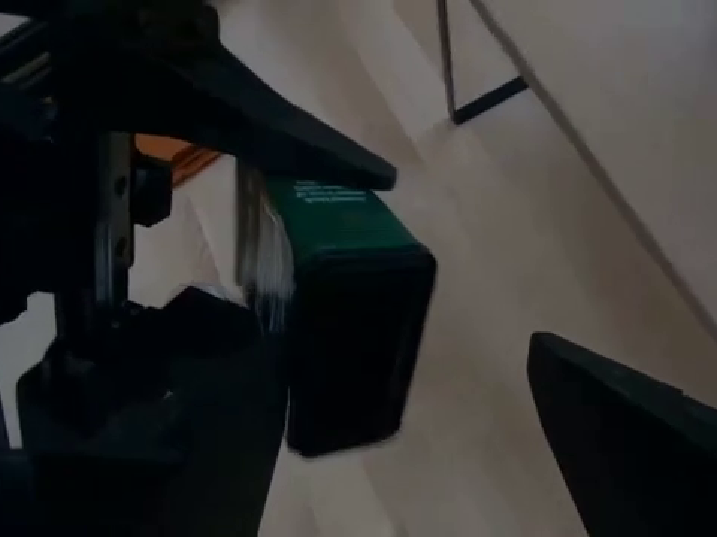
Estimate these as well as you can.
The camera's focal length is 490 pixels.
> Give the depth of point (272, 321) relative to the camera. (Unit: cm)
11.2
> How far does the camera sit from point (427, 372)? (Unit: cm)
31.0
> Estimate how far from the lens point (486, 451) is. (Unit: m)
0.289
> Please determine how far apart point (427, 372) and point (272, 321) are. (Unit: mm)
215
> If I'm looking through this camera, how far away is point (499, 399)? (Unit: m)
0.295
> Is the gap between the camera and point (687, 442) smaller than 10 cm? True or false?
True
